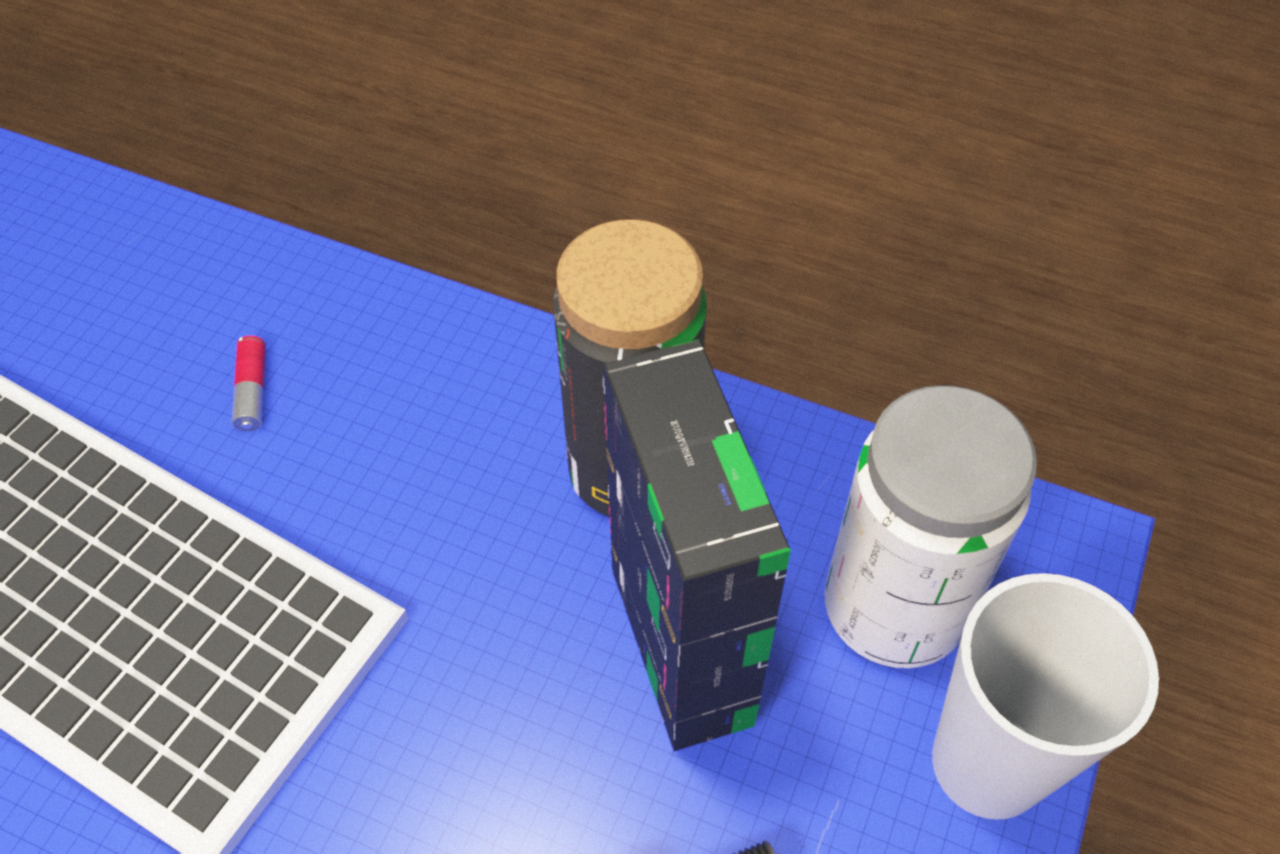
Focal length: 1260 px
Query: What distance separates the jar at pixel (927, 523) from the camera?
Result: Its depth is about 0.452m.
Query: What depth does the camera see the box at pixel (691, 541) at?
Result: Roughly 0.407m from the viewpoint.
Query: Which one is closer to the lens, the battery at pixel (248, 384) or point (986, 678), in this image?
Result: Point (986, 678) is closer to the camera.
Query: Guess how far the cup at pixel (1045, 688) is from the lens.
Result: Estimated at 0.508m.
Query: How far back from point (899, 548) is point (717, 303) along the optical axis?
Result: 1.067m farther.
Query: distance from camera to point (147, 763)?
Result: It's about 0.515m away.
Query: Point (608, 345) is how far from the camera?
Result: I'd estimate 0.483m.
